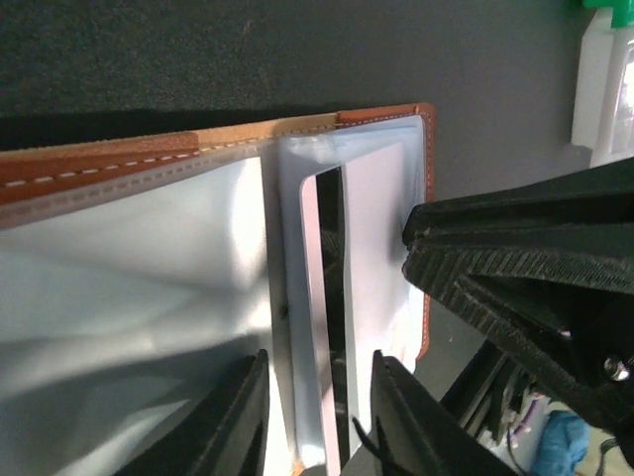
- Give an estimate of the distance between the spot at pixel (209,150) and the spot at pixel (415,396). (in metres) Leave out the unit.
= 0.058
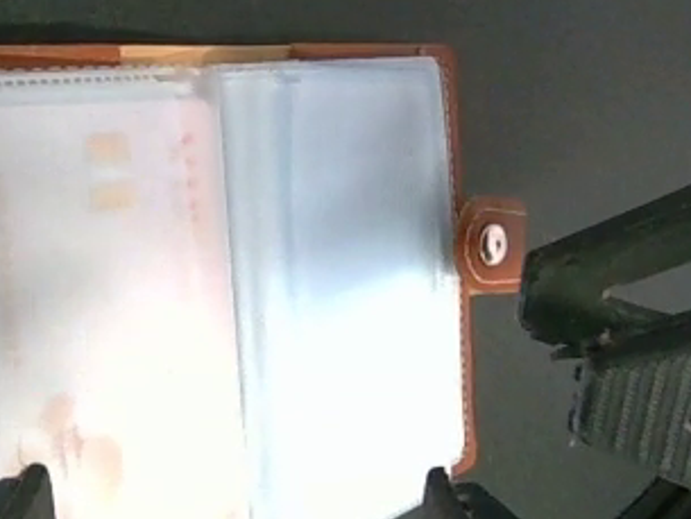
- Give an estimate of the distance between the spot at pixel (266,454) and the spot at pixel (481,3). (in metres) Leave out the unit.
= 0.132
